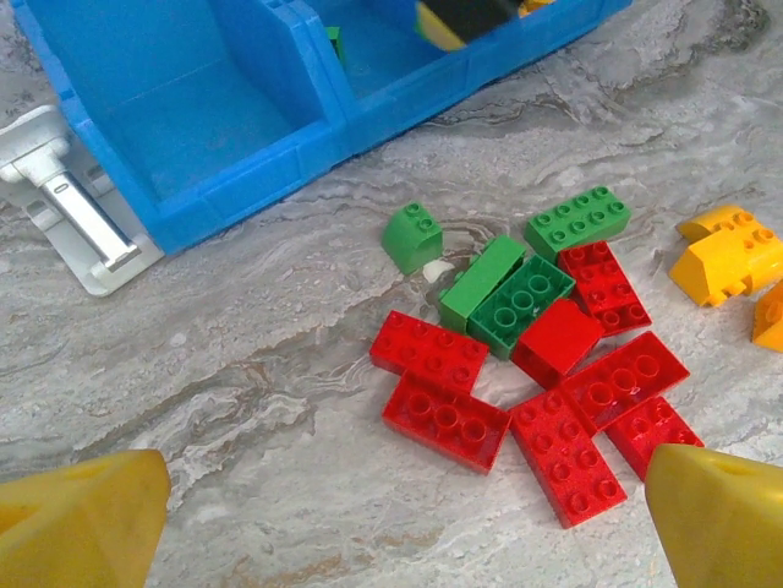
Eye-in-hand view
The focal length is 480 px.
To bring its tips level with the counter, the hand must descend 180 mm.
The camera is 278 mm above the counter.
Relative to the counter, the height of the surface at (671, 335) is 0 mm.
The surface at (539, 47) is 38 mm above the counter.
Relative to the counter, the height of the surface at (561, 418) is 18 mm.
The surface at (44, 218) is 18 mm above the counter.
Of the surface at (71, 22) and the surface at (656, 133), the surface at (71, 22) is higher.
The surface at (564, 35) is 38 mm above the counter.
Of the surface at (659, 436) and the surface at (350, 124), the surface at (659, 436) is lower.
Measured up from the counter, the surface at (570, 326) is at 31 mm.
